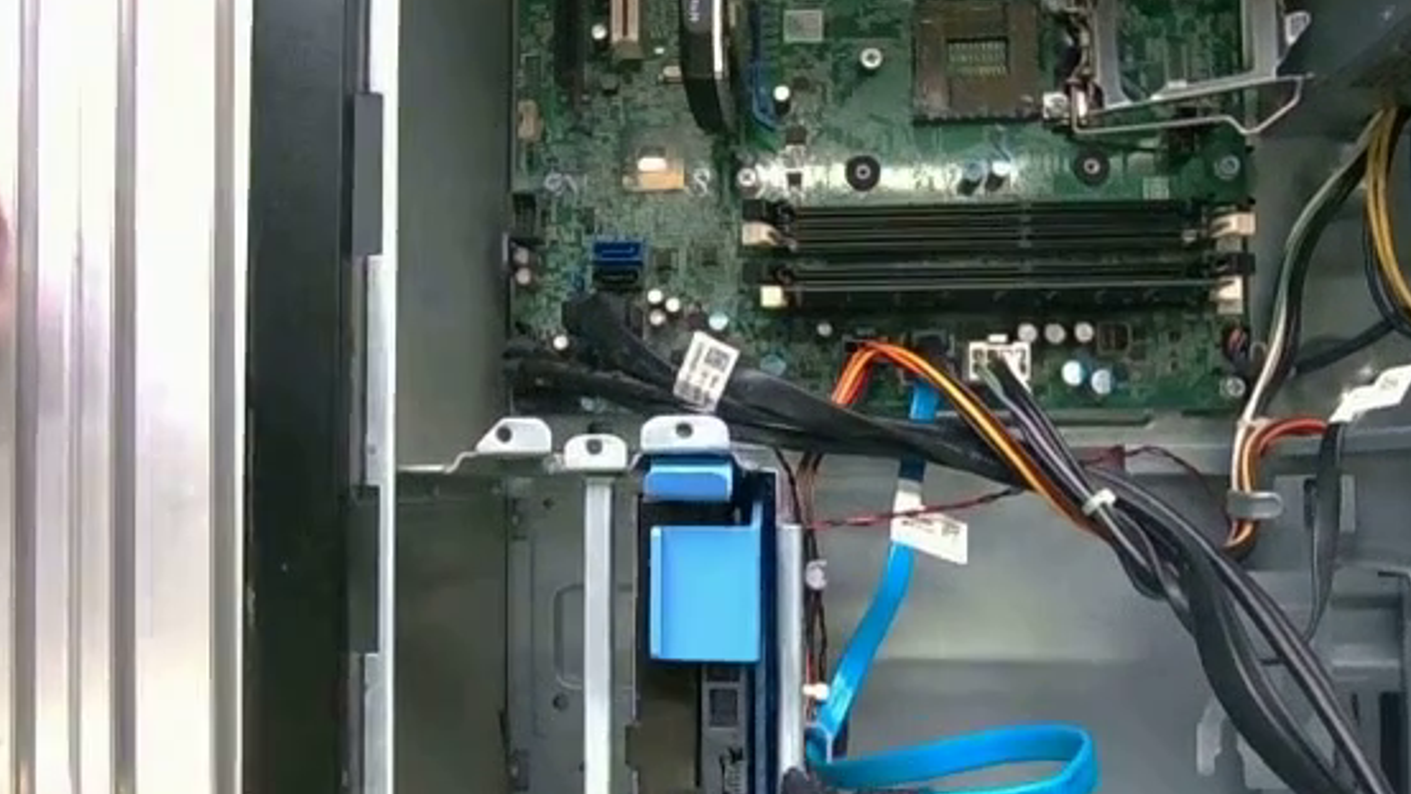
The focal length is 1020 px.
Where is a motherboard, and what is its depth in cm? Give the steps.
Location: (858, 77)
Edge pixels: (517, 106), (1249, 123)
Size in pixels = √((1249 − 517)² + (123 − 106)²) = 732 px
True size ≈ 23.6 cm
Depth = focal length × true size / size in pixels = 1020 × 23.6 / 732 = 32.9 cm
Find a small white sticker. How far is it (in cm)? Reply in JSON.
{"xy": [710, 358], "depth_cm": 26.8}
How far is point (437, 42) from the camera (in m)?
0.242
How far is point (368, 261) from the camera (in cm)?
19.5
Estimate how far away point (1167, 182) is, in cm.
32.9
